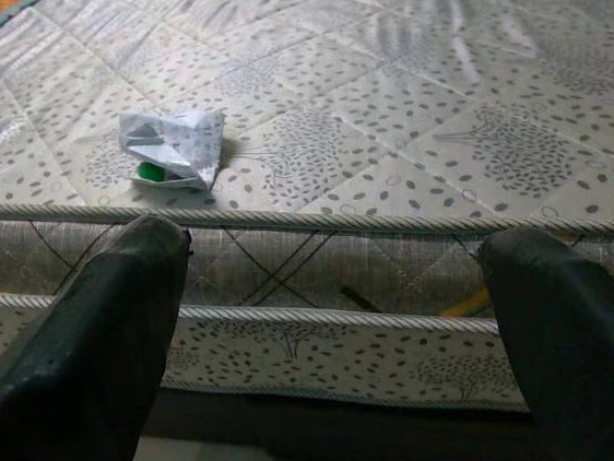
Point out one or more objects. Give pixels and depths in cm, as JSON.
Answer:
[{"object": "wrapper", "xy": [173, 151], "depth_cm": 29.2}]

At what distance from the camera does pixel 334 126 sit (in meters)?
0.35

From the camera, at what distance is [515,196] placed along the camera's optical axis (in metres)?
0.28

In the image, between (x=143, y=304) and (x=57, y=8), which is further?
(x=57, y=8)

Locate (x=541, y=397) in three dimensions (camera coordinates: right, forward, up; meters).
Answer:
(0.042, 0.081, -0.030)

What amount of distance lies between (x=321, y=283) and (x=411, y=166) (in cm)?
10.4

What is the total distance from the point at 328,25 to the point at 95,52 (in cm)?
26.8

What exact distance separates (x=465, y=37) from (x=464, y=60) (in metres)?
0.05

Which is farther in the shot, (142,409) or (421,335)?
(421,335)

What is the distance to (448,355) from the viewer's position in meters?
0.32

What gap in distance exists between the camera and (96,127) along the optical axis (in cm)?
38.6

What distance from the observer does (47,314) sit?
0.06 metres

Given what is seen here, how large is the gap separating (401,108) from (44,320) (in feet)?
1.11

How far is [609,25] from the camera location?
1.445 ft

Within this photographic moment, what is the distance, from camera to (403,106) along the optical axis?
14.29 inches

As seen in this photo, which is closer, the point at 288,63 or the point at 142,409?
the point at 142,409

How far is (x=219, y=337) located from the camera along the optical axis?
1.101ft

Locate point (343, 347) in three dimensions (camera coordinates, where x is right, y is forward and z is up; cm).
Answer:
(2.7, 32.7, -8.6)
